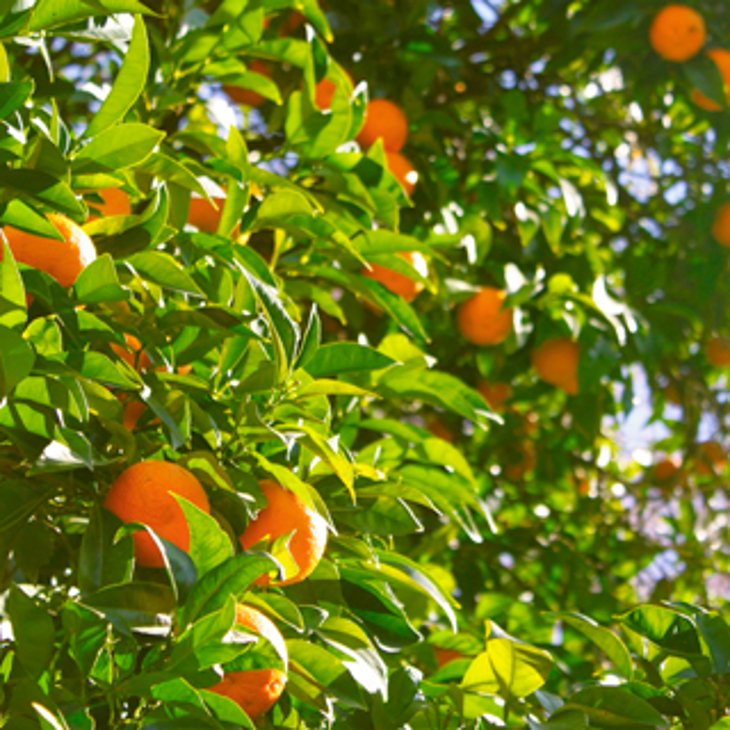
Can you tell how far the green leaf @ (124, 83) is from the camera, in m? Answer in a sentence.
From the lens, the green leaf @ (124, 83) is about 1.105 meters away.

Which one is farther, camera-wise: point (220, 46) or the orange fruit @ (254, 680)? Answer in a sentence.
Of point (220, 46) and the orange fruit @ (254, 680), the camera is farther from point (220, 46).

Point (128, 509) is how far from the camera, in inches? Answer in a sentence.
In camera coordinates, point (128, 509) has a depth of 40.8 inches.

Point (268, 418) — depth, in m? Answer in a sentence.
Looking through the camera, point (268, 418) is about 1.127 meters away.

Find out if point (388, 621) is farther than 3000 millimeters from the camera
nope

